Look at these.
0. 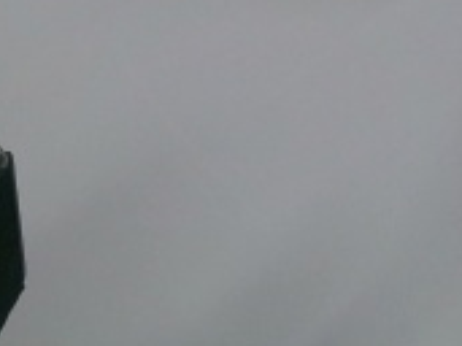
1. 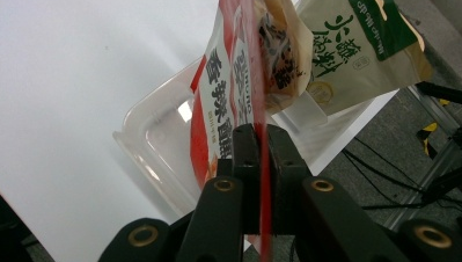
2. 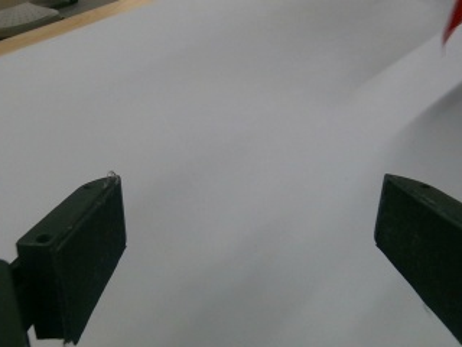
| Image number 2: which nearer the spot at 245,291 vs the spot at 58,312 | spot at 58,312 |
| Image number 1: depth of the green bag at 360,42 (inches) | 8.5 |
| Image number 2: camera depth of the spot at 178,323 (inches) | 6.1 |
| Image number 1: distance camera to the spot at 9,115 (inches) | 10.2 |
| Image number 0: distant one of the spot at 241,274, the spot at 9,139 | spot at 9,139 |
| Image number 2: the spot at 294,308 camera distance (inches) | 6.2 |
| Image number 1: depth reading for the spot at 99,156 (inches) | 10.5 |
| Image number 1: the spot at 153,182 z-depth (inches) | 10.7 |
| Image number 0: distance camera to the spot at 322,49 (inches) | 10.8 |
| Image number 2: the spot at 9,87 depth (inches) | 11.3 |
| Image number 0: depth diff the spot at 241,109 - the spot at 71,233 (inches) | 1.4 |
